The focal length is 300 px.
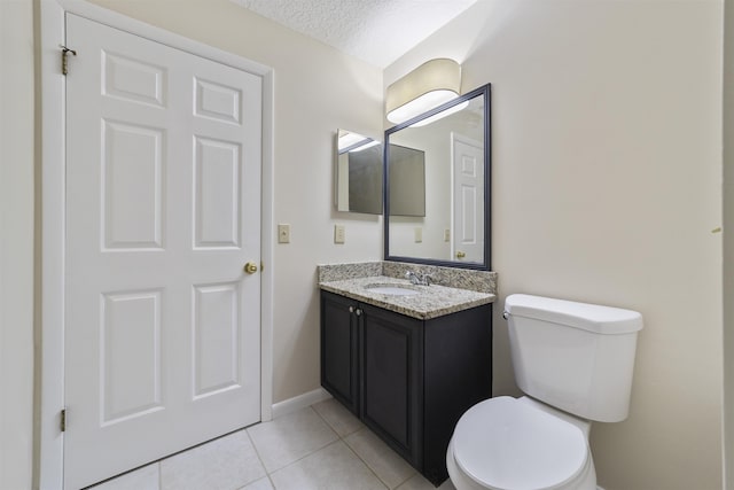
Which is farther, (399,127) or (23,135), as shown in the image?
(399,127)

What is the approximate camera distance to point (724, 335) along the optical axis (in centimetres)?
33

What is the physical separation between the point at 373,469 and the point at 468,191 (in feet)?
4.71

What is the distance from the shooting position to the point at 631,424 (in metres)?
1.14

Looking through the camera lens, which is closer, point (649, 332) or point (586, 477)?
point (586, 477)

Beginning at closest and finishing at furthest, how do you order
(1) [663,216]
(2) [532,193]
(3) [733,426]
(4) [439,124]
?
(3) [733,426]
(1) [663,216]
(2) [532,193]
(4) [439,124]

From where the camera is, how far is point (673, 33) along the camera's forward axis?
3.36 feet

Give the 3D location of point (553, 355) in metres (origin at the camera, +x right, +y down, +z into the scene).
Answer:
(0.69, 0.41, 1.13)

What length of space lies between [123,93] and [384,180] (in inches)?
57.5

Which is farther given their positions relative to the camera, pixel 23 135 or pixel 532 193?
pixel 532 193

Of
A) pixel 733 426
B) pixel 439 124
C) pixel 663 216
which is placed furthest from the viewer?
pixel 439 124

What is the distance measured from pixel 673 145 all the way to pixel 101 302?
2.24 metres

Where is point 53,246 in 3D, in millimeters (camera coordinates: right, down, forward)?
(-1207, 4, 1172)

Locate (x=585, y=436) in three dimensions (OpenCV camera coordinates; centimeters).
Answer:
(73, 64, 101)

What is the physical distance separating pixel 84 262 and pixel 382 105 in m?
1.92

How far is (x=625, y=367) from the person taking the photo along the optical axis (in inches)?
41.1

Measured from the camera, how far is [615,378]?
3.41 ft

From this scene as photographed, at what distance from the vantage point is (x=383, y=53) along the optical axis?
6.55 ft

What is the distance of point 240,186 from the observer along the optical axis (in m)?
1.60

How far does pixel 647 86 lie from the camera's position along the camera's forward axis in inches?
42.3

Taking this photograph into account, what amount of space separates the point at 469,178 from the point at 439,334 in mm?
875

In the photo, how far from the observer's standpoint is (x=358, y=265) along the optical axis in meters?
2.05

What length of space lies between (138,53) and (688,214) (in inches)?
87.0
